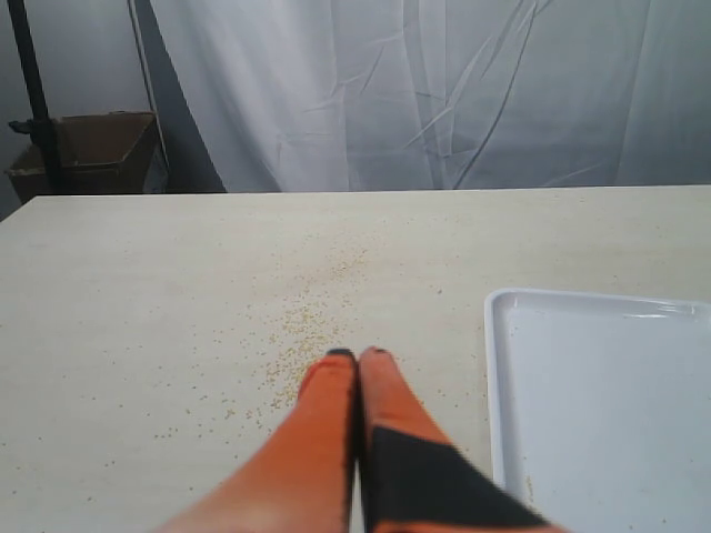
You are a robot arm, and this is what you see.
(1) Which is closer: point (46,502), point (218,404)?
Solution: point (46,502)
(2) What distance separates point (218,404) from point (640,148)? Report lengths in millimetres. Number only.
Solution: 720
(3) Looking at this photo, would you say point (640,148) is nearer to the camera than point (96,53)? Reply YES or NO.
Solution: YES.
